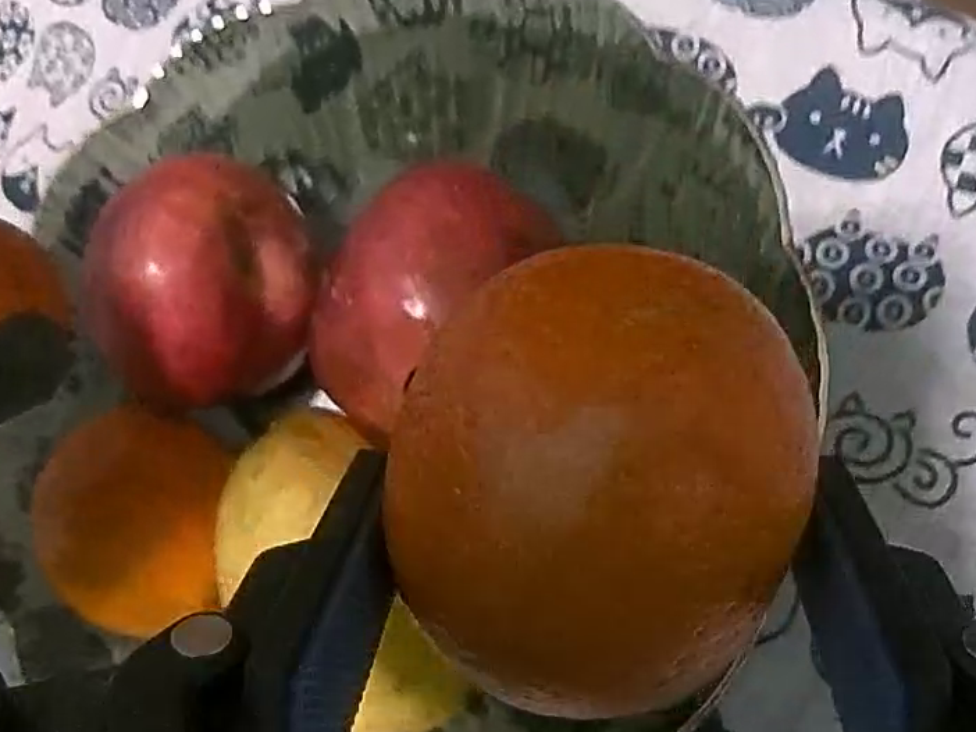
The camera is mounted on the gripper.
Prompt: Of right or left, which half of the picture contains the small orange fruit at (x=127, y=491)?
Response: left

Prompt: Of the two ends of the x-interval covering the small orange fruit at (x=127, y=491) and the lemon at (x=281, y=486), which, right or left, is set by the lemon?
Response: right

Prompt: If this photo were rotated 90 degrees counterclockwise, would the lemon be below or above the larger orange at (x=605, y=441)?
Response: below

